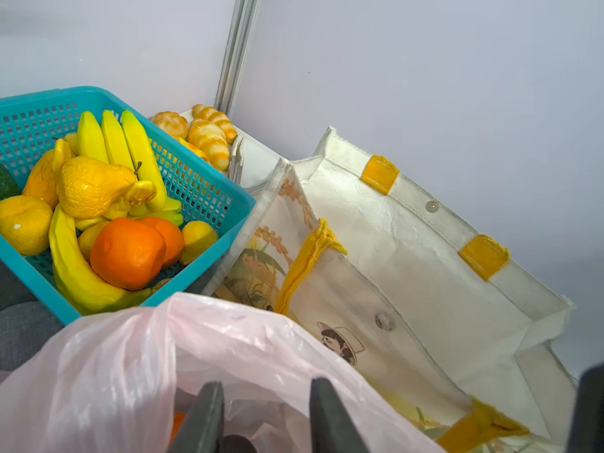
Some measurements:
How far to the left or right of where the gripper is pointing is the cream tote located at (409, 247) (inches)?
7.6 to the right
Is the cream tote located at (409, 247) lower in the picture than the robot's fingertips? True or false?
false
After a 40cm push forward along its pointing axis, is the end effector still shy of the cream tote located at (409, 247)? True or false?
false
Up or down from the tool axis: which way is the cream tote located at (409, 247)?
down
